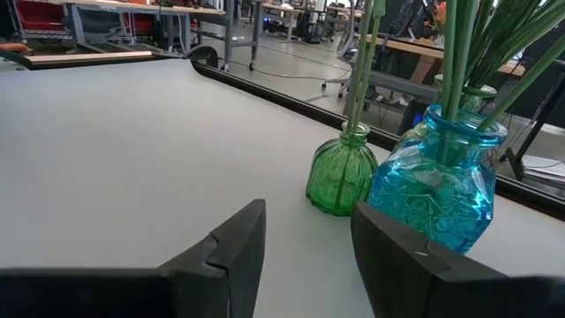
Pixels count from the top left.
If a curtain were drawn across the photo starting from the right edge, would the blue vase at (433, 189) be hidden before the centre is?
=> yes
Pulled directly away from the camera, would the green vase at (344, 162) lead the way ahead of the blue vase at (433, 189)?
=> yes
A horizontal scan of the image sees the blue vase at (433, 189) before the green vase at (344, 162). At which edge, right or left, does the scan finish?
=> left
